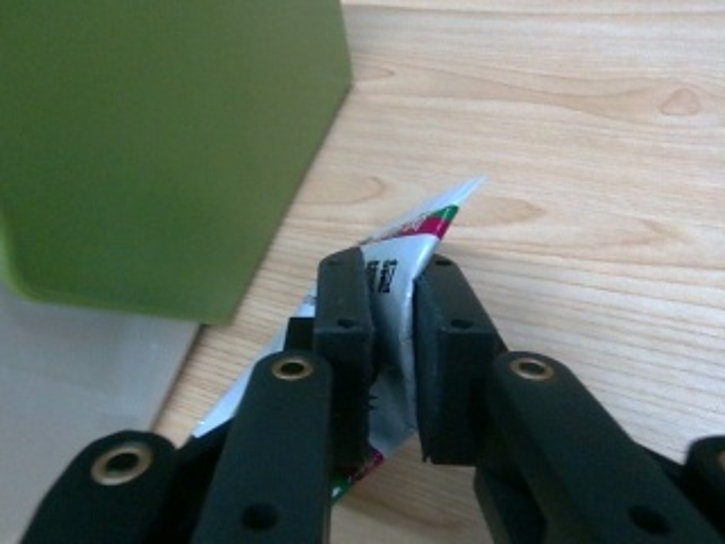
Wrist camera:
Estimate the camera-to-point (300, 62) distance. 16.0 cm
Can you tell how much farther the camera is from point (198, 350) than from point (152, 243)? 3.6 cm
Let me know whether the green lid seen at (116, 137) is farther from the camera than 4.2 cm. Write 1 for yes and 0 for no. 1
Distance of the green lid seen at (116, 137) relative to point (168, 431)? 7.9 cm
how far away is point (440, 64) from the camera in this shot 20.7 cm
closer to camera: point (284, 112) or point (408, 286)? point (408, 286)
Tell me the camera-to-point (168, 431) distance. 13.1 cm
